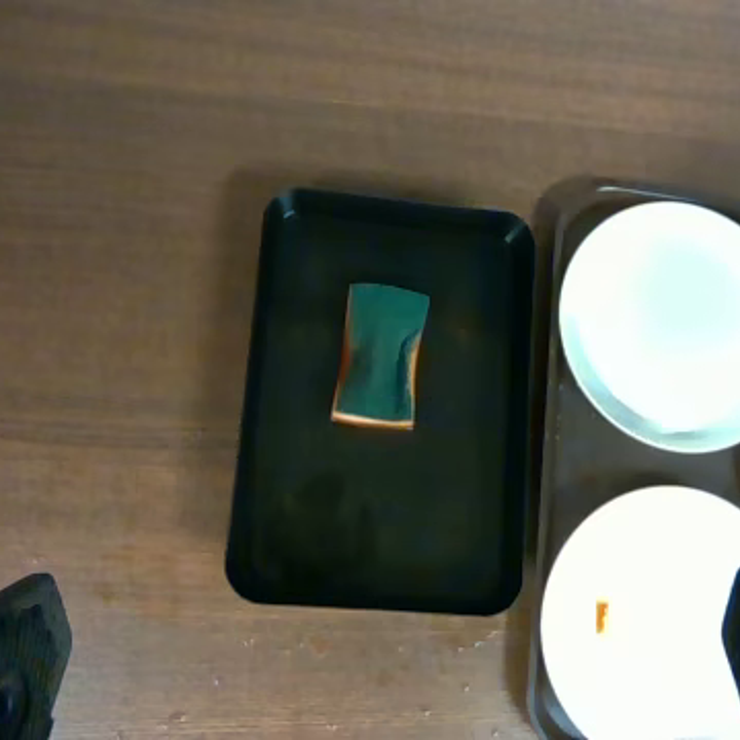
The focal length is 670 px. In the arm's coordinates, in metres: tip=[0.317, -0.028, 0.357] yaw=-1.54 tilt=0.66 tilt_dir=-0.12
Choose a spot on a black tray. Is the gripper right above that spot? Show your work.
Black tray: pixel (379, 525)
Spot straight below the gripper: (336, 525)
Offset right in the picture ≈ 0.029 m
Offset up in the picture ≈ 0.000 m
Picture right, in the arm's axes = (cos(yaw), sin(yaw)) = (cos(-1.54), sin(-1.54)) = (0.031, -1.000)
Picture up, in the arm's axes = (-sin(yaw), cos(yaw)) = (1.000, 0.031)
Move = offset right × picture right + offset up × picture up = 0.029 × (0.031, -1.000) + 0.000 × (1.000, 0.031) = (0.001, -0.029) m
Goal = tip + move = (0.317, -0.028) + (0.001, -0.029) = (0.318, -0.057) m
Distance to move = √(0.001² + (-0.029)²) = 0.029 m
Lined up (within 0.02 m)? 0.029 ≥ 0.02, so no
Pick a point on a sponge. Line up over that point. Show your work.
Sponge: pixel (387, 309)
Spot straight below the gripper: (336, 525)
Offset right in the picture ≈ 0.030 m
Offset up in the picture ≈ 0.146 m
Picture right, in the arm's axes = (cos(yaw), sin(yaw)) = (cos(-1.54), sin(-1.54)) = (0.031, -1.000)
Picture up, in the arm's axes = (-sin(yaw), cos(yaw)) = (1.000, 0.031)
Move = offset right × picture right + offset up × picture up = 0.030 × (0.031, -1.000) + 0.146 × (1.000, 0.031) = (0.147, -0.025) m
Goal = tip + move = (0.317, -0.028) + (0.147, -0.025) = (0.464, -0.053) m
Distance to move = √(0.147² + (-0.025)²) = 0.149 m
Lined up before the move (within 0.02 m)? 0.149 ≥ 0.02, so no
